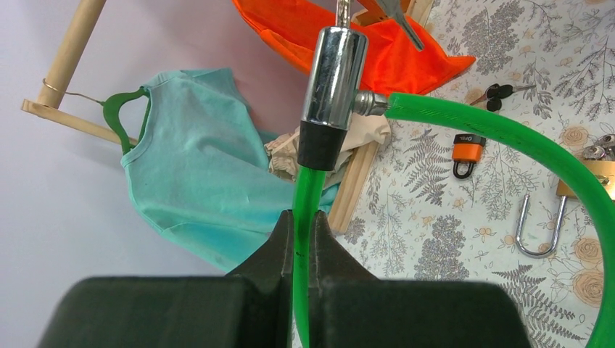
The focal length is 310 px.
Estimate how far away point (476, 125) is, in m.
0.139
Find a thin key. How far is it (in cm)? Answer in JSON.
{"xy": [507, 90], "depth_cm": 48.8}
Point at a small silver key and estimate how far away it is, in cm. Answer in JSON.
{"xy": [595, 152], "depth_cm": 36.9}
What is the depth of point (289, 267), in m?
0.084
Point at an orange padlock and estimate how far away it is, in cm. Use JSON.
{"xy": [468, 143], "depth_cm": 49.0}
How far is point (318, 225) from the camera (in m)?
0.121
